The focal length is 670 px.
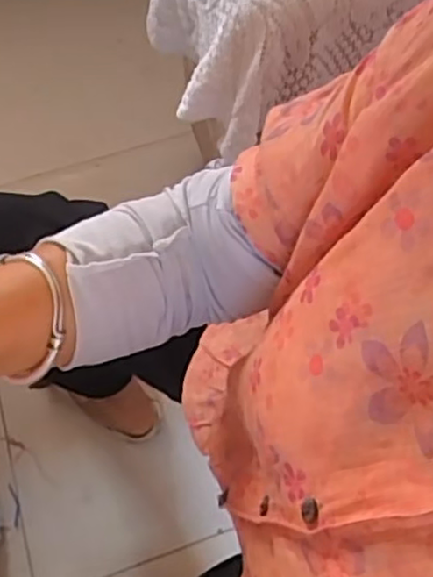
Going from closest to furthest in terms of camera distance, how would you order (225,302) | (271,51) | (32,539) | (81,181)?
(225,302) → (271,51) → (32,539) → (81,181)

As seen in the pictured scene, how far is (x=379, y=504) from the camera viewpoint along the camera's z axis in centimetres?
25.2

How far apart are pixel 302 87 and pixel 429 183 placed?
41.1cm

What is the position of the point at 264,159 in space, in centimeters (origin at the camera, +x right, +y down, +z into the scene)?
(2.4, -6.4, 32.4)

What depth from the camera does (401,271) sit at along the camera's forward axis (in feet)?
0.833

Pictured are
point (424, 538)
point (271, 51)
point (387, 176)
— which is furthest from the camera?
point (271, 51)

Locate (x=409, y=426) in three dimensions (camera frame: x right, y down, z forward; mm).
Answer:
(73, 52, 259)

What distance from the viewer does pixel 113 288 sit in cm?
35.0

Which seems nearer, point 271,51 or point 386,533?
point 386,533

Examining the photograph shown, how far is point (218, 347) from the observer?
0.507 metres

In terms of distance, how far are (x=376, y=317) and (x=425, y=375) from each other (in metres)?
0.028

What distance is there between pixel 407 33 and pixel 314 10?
1.004 feet

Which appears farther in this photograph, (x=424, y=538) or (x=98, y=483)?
(x=98, y=483)

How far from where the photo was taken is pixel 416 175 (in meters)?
0.243

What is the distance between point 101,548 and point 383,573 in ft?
2.400

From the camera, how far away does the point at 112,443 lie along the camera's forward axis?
941 mm

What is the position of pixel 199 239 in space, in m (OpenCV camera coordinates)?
(-0.009, -0.027, 0.365)

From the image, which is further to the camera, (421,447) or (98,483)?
(98,483)

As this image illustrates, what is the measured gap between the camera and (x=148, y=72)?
47.86 inches

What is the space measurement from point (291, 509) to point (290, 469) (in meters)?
0.017

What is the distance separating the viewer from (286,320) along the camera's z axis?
0.308 m

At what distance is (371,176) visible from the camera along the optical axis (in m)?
0.269

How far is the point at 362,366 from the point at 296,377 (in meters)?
0.035
